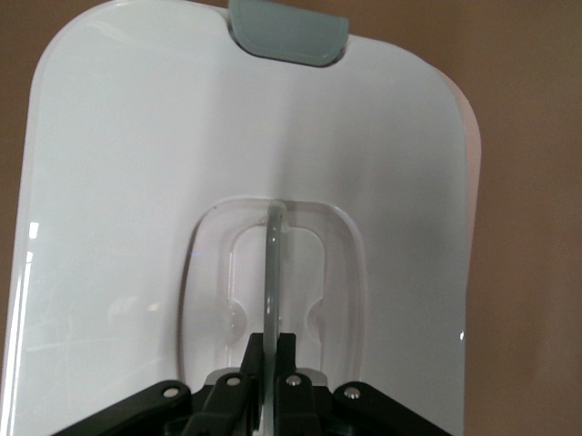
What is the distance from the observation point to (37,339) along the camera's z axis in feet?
0.534

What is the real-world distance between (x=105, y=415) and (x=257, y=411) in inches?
2.07

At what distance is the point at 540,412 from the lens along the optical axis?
1.287 ft

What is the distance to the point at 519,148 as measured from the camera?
1.249 feet

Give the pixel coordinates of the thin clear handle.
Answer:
[272, 272]

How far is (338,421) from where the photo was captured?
10.6 cm

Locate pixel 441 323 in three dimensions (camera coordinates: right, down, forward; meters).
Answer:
(0.089, 0.062, 0.211)

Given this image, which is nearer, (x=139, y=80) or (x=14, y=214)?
(x=139, y=80)

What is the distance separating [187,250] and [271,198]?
0.055 meters

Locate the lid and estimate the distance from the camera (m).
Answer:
(137, 182), 0.187 m

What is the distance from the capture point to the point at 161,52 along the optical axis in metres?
0.191

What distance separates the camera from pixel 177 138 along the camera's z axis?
0.195m

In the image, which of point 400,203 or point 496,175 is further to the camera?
point 496,175

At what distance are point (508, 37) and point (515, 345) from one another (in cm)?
33.5

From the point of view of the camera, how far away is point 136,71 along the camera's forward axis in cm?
18.8

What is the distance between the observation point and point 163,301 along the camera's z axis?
189 millimetres

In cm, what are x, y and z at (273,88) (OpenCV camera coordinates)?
(-1.2, -7.8, 20.6)

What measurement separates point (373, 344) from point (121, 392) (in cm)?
13.8

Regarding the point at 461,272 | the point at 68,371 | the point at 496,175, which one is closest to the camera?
the point at 68,371
